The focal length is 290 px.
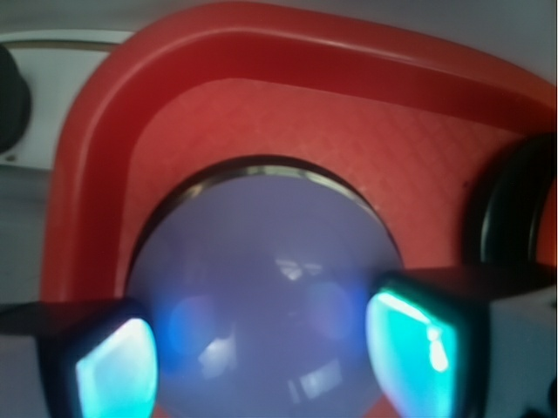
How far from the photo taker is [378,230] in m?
0.07

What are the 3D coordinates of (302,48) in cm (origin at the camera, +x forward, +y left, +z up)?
(8.5, -1.1, 5.0)

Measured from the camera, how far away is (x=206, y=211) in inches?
2.41

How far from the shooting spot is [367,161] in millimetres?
100

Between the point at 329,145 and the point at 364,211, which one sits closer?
the point at 364,211

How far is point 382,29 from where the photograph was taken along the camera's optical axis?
85 millimetres

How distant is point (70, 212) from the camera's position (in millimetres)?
78

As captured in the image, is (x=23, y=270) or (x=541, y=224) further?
(x=23, y=270)

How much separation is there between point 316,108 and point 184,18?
0.05 meters

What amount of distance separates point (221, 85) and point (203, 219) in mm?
56

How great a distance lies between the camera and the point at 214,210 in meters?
0.06

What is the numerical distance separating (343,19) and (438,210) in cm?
7.2

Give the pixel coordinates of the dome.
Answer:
(262, 288)

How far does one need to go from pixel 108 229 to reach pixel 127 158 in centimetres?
2.4

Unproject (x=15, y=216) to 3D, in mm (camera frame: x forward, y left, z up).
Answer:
(99, 92, -1)

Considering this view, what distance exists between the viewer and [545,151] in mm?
88

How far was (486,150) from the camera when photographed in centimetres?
10.2
